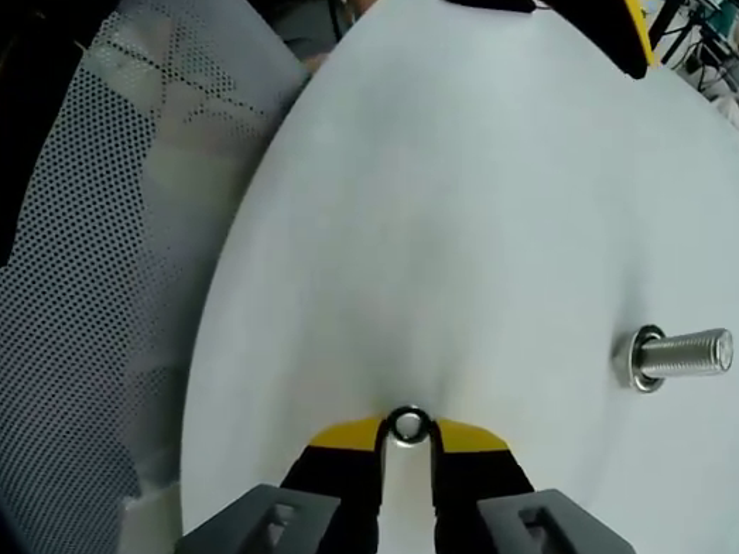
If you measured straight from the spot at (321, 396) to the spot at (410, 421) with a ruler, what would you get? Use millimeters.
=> 40 mm
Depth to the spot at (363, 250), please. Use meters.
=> 0.140 m
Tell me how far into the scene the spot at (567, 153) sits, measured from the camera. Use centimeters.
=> 14.5 cm
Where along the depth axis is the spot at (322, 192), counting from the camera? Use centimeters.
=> 15.1 cm
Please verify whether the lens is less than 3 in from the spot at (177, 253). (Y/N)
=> N
